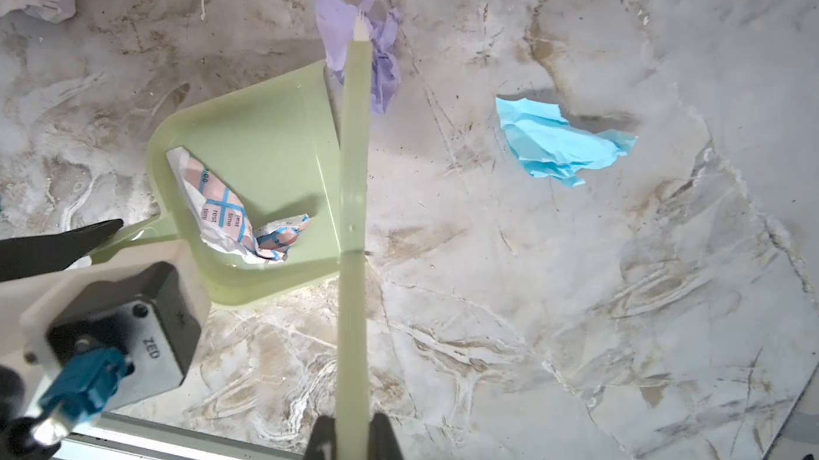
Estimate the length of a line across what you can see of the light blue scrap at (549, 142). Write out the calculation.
Real size: about 7.2 cm
Opposite edges: (500, 123), (608, 166)
Size in the image = sqrt((608 - 500)^2 + (166 - 123)^2) = 116 px
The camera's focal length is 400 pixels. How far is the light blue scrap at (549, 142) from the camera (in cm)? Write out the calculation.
Depth = focal length * real size / size in the image = 400 * 7.2 / 116 = 24.8 cm
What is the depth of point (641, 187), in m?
0.270
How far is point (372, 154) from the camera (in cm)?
27.1
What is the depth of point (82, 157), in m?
0.277
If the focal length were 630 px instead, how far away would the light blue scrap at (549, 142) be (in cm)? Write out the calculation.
Depth = focal length * real size / size in the image = 630 * 7.2 / 116 = 39.1 cm
